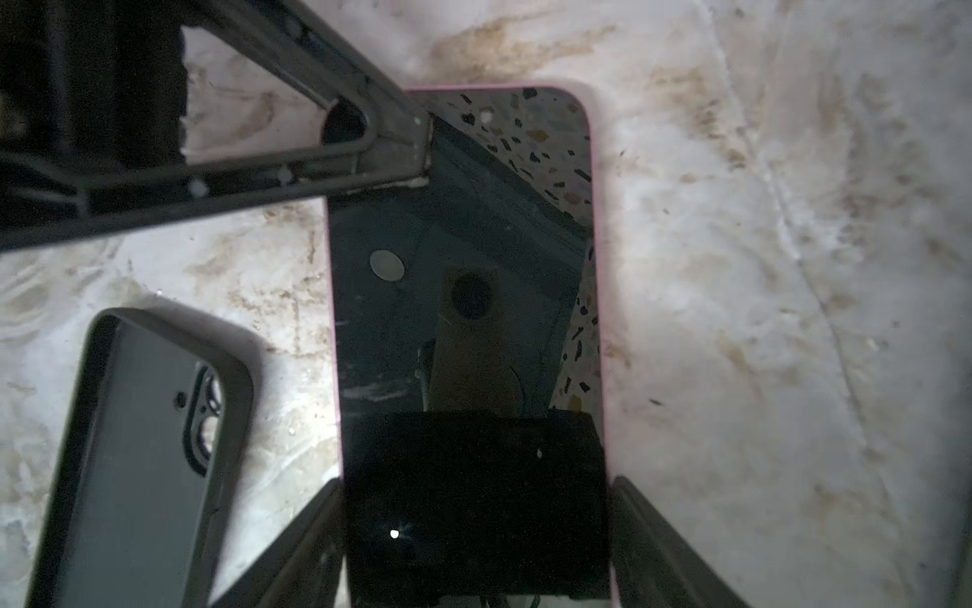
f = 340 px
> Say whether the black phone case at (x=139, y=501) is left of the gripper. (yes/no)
Yes.
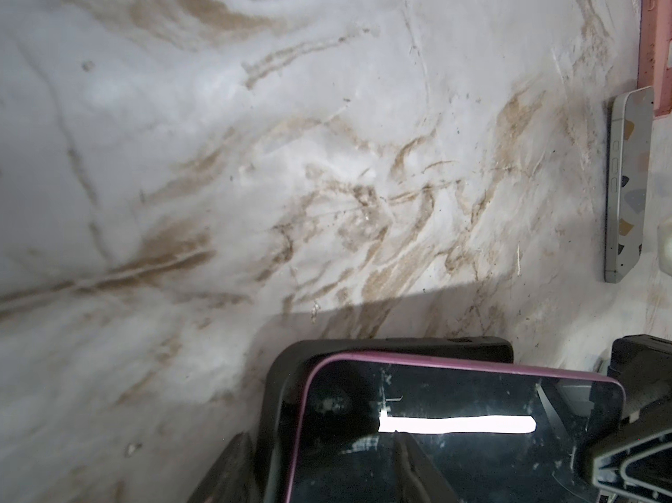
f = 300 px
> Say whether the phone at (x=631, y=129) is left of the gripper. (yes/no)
No.
